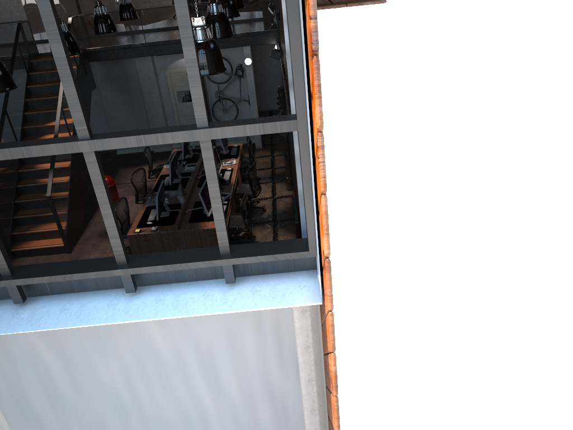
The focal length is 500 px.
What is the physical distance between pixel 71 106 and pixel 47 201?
27.9ft

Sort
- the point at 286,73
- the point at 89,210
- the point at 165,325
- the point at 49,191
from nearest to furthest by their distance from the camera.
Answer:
the point at 165,325, the point at 286,73, the point at 49,191, the point at 89,210

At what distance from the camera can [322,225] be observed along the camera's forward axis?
7.90 ft

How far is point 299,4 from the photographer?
2287mm

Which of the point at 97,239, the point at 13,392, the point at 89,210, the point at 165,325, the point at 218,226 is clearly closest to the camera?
the point at 218,226

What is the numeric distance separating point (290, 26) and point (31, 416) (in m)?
3.72

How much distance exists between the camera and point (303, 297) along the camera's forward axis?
294cm

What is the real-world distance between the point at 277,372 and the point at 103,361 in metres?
1.34

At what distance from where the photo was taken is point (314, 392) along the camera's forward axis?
159 inches

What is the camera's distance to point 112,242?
2897 mm

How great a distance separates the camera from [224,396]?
403 cm

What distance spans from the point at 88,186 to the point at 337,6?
9961 mm

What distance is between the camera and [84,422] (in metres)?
4.11

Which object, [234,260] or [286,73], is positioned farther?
[286,73]

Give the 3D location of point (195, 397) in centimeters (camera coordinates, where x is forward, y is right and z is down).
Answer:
(402, -74, 148)

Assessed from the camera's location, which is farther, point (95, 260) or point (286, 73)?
point (286, 73)

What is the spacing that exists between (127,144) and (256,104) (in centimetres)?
1098

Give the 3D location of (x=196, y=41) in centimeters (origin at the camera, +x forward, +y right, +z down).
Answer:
(517, -94, -181)

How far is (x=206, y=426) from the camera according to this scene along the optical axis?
420 cm

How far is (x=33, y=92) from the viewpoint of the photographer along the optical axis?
11084 millimetres

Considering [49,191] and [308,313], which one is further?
[49,191]

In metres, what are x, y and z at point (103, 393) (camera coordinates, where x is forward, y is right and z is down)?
(3.96, -1.46, 1.43)

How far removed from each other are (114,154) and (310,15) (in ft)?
44.7
